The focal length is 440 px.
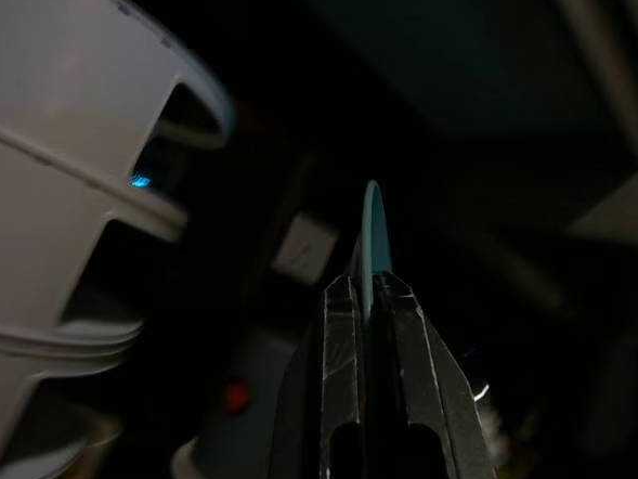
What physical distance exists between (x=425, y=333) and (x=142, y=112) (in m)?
0.273

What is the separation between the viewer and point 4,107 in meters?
0.240

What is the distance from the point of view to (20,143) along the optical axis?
245mm

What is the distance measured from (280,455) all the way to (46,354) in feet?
0.902

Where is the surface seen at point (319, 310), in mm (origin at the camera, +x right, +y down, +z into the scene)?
(0, 14, 87)

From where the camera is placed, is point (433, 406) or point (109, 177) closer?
point (433, 406)

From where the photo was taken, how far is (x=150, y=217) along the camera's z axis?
315 millimetres

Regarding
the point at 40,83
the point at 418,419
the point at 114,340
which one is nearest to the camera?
the point at 418,419

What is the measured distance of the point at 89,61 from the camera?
0.860ft

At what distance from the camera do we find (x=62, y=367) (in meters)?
0.294

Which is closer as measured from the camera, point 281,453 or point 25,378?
point 281,453

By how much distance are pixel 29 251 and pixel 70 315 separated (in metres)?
0.075

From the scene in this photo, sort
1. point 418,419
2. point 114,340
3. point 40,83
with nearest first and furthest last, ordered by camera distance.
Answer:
point 418,419 → point 40,83 → point 114,340

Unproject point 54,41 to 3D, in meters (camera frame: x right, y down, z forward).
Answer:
(-0.148, -0.111, 0.250)

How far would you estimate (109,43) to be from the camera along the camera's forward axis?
26.8 cm

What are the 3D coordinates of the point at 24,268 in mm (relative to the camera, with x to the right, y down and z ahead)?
(-170, 16, 259)

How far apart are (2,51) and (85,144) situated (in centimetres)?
5.9

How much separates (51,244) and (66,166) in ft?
0.154

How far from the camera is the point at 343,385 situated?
0.229ft

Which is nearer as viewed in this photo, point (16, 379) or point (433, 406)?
point (433, 406)

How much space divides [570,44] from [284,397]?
0.478 metres

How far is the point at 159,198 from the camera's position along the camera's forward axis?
1.052 feet

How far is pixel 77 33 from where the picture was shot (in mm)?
256
